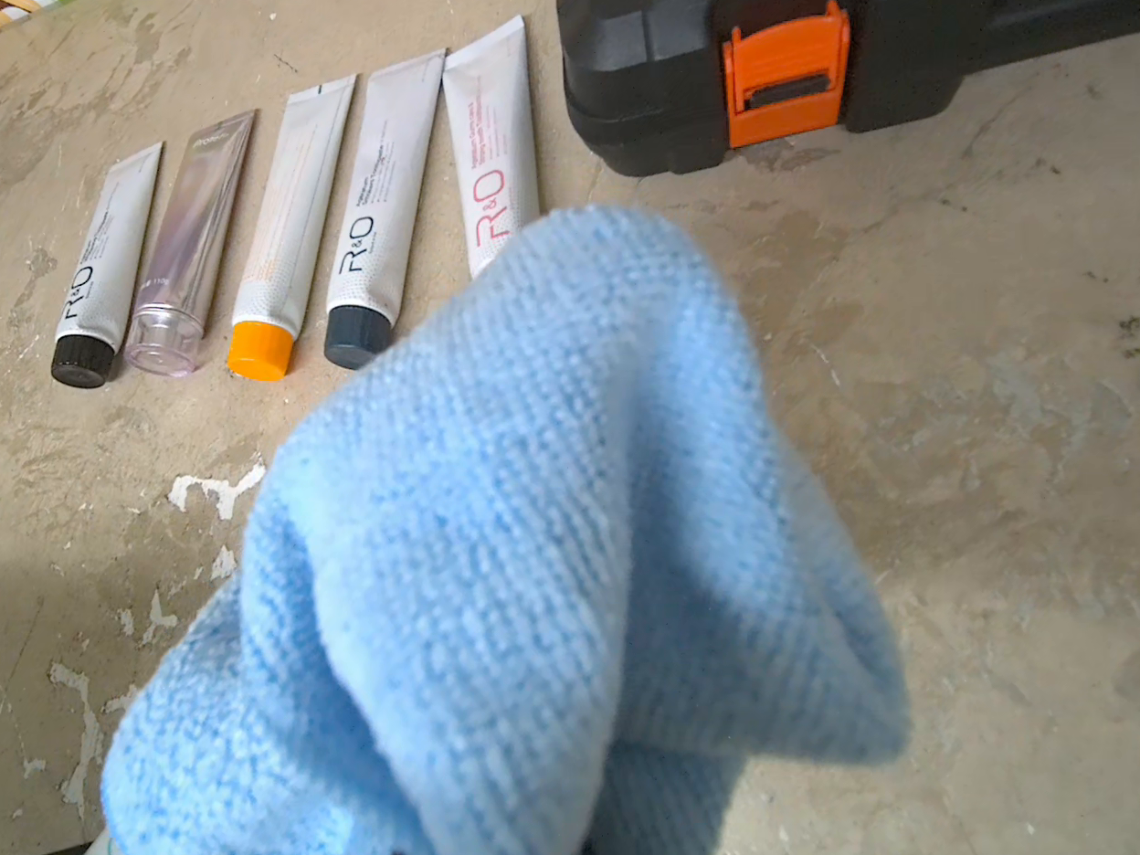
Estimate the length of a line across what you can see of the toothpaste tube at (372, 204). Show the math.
Physical size ~ 3.5 cm
Endpoints: (347, 200), (415, 212)
Apparent size = sqrt((415 - 347)**2 + (212 - 200)**2) = 69 px
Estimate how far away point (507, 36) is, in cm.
31.5
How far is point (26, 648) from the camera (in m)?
0.331
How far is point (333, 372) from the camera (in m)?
0.306
